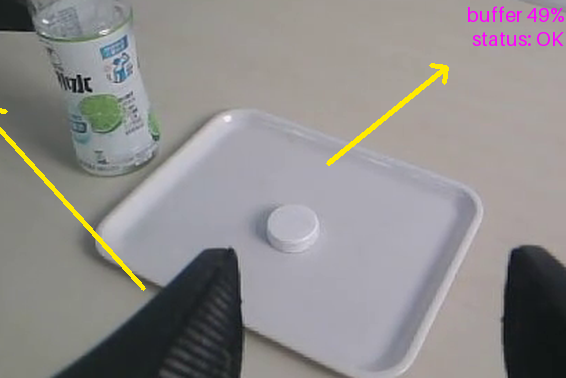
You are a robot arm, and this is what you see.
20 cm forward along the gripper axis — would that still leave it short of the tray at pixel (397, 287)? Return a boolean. True
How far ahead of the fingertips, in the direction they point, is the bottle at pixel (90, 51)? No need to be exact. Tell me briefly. I'd say 37 cm.
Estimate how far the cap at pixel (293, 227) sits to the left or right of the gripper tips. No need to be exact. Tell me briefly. Probably 5 cm to the left.
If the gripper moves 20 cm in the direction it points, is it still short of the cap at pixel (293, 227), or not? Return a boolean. True
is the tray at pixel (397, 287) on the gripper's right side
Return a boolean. True
